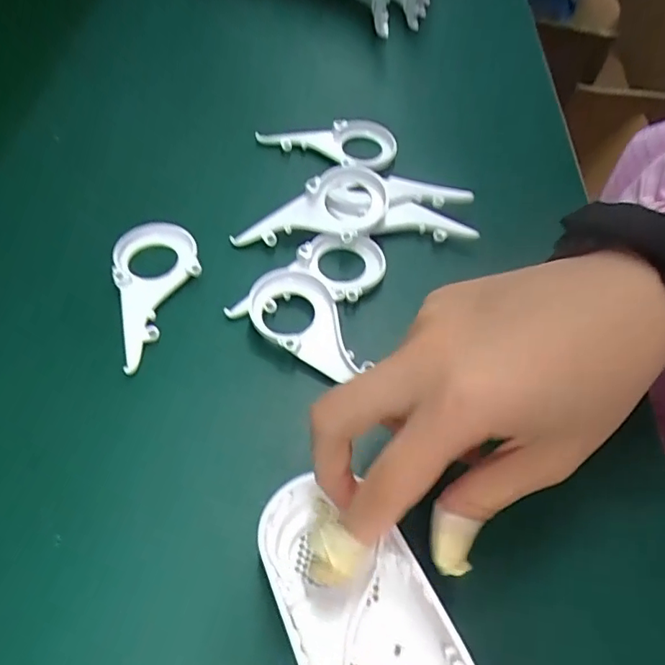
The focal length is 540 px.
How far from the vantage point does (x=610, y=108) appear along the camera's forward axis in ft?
2.067

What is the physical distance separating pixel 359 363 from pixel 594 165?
0.580m

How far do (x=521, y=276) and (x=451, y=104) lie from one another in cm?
19.4

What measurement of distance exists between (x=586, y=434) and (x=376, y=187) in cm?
20.0

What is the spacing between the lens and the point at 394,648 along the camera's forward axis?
0.635 feet

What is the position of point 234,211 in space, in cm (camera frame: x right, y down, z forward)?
(-12.7, -15.7, 69.8)

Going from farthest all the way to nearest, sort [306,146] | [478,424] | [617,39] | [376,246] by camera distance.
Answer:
[617,39]
[306,146]
[376,246]
[478,424]

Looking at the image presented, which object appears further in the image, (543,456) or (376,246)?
(376,246)

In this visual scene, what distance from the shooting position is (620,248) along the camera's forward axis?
19.9 cm

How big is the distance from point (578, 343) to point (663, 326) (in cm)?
2.8

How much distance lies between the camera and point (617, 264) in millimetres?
199

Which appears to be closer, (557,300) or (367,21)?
(557,300)

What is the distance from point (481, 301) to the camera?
0.207 meters

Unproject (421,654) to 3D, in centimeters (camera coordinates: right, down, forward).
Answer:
(3.1, 11.3, 19.0)

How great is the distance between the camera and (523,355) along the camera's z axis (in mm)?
191

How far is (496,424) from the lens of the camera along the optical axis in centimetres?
17.4

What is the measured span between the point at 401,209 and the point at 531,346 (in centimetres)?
16.8

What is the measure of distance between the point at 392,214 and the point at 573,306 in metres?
0.159

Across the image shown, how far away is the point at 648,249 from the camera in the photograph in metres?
0.195

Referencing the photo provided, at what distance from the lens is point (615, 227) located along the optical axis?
20.3cm

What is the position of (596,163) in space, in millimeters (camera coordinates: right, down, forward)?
(339, -217, 694)

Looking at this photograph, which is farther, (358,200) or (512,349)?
(358,200)

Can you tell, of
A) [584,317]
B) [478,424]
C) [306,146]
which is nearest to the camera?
[478,424]
